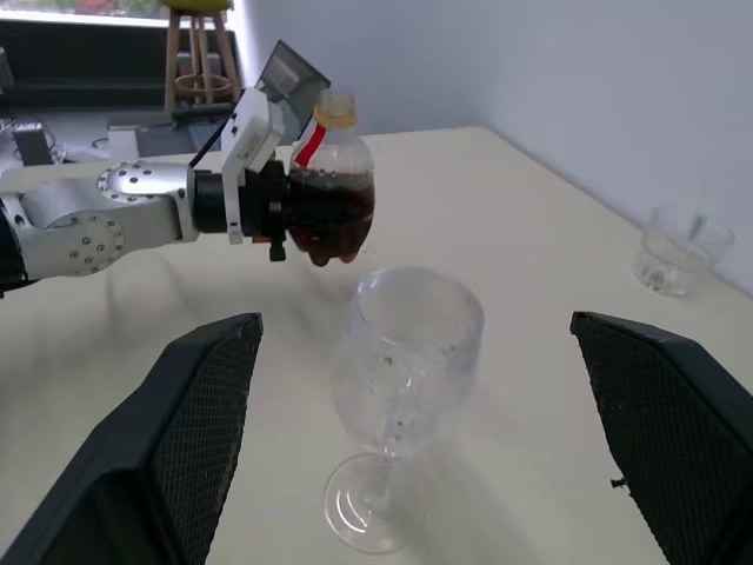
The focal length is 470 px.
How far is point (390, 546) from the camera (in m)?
0.296
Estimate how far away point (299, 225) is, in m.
0.378
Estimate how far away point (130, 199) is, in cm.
33.6
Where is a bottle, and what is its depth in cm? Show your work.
Pixel: (331, 164)
Edges: (331, 88), (331, 257)
Span in pixels = 257 - 88 = 169 px
True span ≈ 13.5 cm
Distance from the camera = focal length · true span / span in pixels = 470 · 13.5 / 169 = 37.5 cm
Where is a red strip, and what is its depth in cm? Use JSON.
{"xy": [314, 141], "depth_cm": 34.3}
